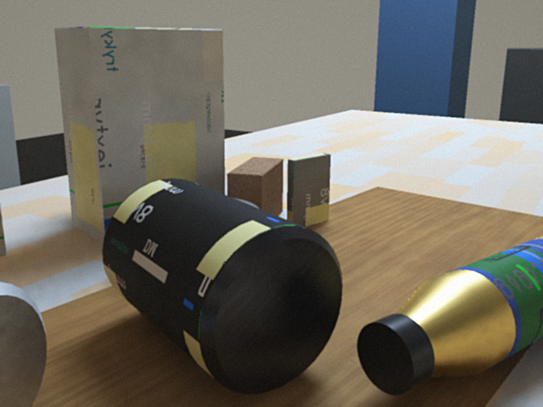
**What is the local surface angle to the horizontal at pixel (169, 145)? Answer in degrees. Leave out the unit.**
90

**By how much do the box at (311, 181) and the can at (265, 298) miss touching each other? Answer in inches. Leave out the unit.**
4.7

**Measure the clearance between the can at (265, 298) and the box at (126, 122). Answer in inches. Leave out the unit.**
4.4

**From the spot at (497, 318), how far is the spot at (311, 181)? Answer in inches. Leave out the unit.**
9.3

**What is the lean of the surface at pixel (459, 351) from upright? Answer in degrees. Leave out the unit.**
5

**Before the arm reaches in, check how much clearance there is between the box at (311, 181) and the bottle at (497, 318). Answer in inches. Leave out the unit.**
6.9

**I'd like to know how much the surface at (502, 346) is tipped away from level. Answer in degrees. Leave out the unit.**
86

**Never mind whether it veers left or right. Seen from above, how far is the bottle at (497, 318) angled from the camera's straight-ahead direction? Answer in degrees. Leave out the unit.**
52

